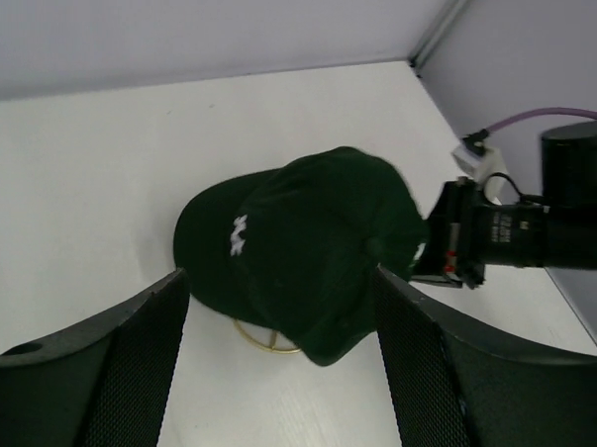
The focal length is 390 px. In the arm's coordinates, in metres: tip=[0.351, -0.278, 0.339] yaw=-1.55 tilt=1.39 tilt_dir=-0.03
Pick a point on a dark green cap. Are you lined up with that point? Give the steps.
Dark green cap: at (281, 247)
Spot straight below the gripper: (206, 383)
Error right in the image ≈ 0.031 m
Error up in the image ≈ 0.071 m
Image right, in the arm's axes = (cos(yaw), sin(yaw)) = (cos(-1.55), sin(-1.55)) = (0.021, -1.000)
Image up, in the arm's axes = (-sin(yaw), cos(yaw)) = (1.000, 0.021)
Move = error right × image right + error up × image up = 0.031 × (0.021, -1.000) + 0.071 × (1.000, 0.021) = (0.072, -0.030) m
New position = tip + move = (0.351, -0.278) + (0.072, -0.030) = (0.423, -0.308) m
Length of the move = √(0.072² + (-0.030)²) = 0.078 m
Lined up (within 0.02 m)? 0.078 ≥ 0.02, so no
